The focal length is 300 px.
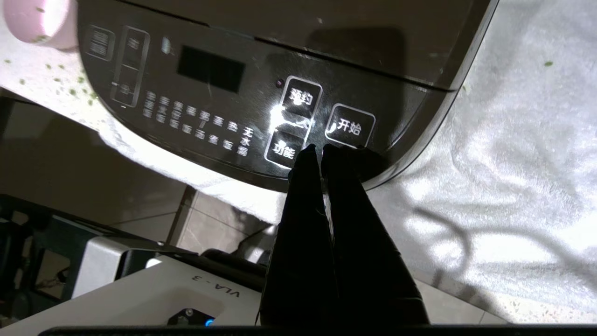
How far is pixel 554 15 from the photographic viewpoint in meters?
0.284

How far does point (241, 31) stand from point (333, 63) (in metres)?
0.056

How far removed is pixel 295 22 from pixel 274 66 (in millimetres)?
25

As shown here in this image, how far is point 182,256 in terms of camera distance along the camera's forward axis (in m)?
0.398

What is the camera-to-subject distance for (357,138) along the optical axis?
157 mm

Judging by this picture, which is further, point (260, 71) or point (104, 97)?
point (104, 97)

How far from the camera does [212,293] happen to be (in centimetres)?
32.4

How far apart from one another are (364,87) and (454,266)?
0.258m

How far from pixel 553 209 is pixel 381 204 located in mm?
166

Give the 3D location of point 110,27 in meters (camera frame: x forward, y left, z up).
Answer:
(0.196, 0.124, 0.094)

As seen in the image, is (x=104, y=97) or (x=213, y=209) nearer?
(x=104, y=97)

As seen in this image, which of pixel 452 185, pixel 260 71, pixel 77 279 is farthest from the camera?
pixel 77 279

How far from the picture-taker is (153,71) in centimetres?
19.1

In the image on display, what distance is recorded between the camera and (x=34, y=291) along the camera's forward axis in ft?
1.442

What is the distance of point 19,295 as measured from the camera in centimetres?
44.4

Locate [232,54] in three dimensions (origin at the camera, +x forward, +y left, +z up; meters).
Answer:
(0.171, 0.038, 0.067)

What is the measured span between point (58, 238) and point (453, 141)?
1.702 ft

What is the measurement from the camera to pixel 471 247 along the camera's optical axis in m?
0.308

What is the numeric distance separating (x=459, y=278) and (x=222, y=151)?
0.948 ft

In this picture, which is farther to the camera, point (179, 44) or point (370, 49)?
point (179, 44)

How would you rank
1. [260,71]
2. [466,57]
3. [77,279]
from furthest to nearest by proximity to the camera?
1. [77,279]
2. [260,71]
3. [466,57]

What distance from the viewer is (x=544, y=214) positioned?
292 mm

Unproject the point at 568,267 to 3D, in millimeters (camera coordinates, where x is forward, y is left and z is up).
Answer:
(289, -266, -95)
